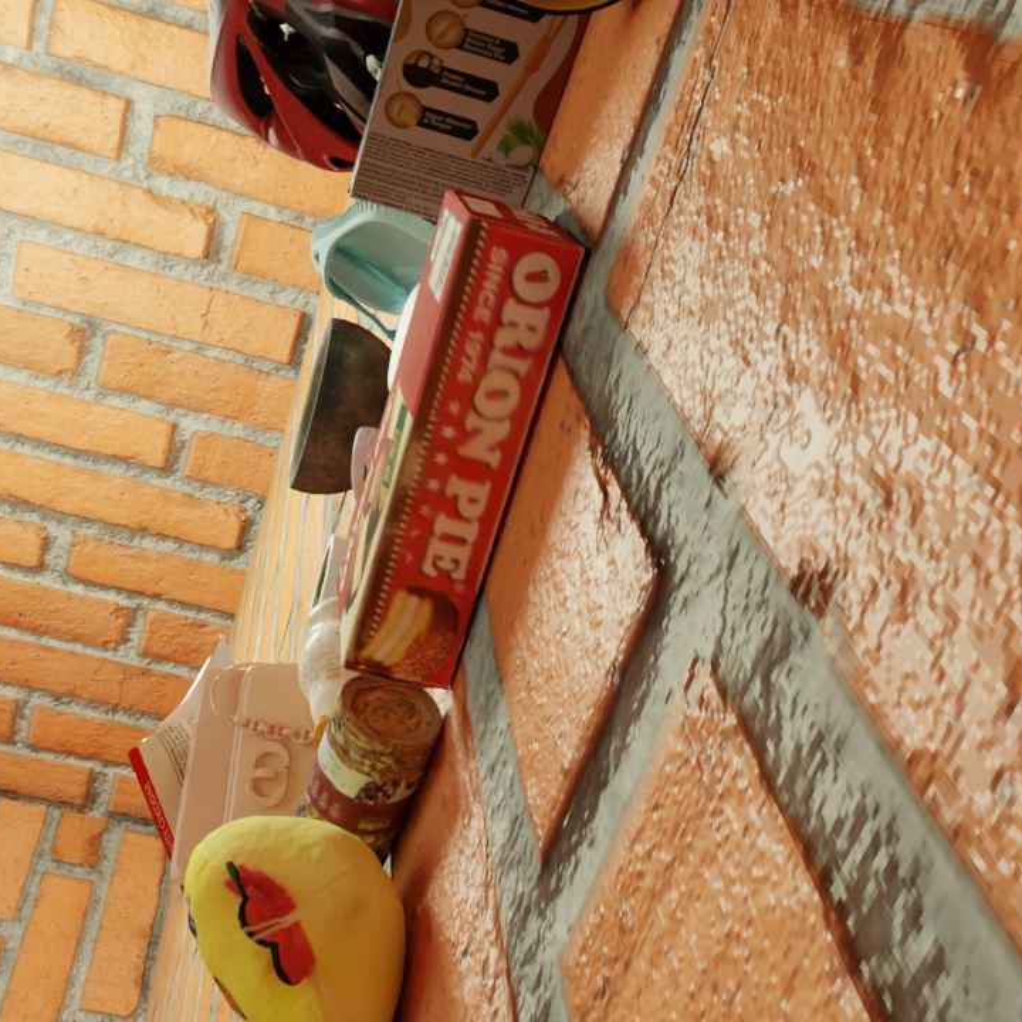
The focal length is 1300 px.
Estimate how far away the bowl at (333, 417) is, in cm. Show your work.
Opposite edges: (362, 327), (320, 494)
Actual size ≈ 15.8 cm
Size in the image = √((362 − 320)² + (494 − 327)²) = 172 px
Depth = focal length × actual size ÷ size in the image = 1300 × 15.8 ÷ 172 = 119.4 cm
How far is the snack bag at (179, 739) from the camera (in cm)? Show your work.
Opposite edges: (227, 643), (172, 872)
Actual size ≈ 17.4 cm
Size in the image = √((227 − 172)² + (872 − 643)²) = 236 px
Depth = focal length × actual size ÷ size in the image = 1300 × 17.4 ÷ 236 = 95.8 cm
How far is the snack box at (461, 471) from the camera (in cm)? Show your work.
Opposite edges: (521, 206), (379, 676)
Actual size ≈ 25.4 cm
Size in the image = √((521 − 379)² + (676 − 206)²) = 491 px
Depth = focal length × actual size ÷ size in the image = 1300 × 25.4 ÷ 491 = 67.3 cm
